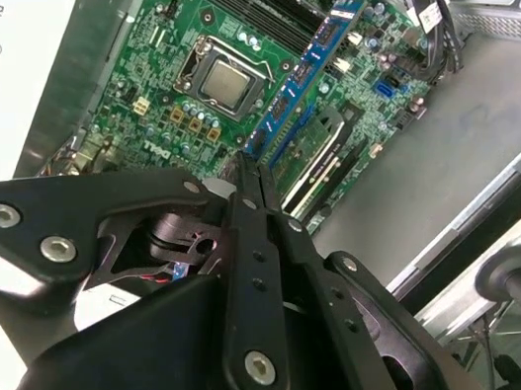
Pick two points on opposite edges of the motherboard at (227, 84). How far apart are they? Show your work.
Real size: about 25.8 cm
Endpoints: (116, 60), (407, 124)
Size in the image = sqrt((407 - 116)^2 + (124 - 60)^2) = 298 px
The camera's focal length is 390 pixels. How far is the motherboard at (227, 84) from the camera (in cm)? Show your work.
Distance from the camera = focal length * real size / size in the image = 390 * 25.8 / 298 = 33.8 cm
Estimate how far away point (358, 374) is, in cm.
7.3
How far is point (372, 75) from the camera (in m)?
0.33
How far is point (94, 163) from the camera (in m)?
0.34
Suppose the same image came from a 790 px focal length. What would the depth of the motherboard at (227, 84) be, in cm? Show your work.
Distance from the camera = focal length * real size / size in the image = 790 * 25.8 / 298 = 68.4 cm
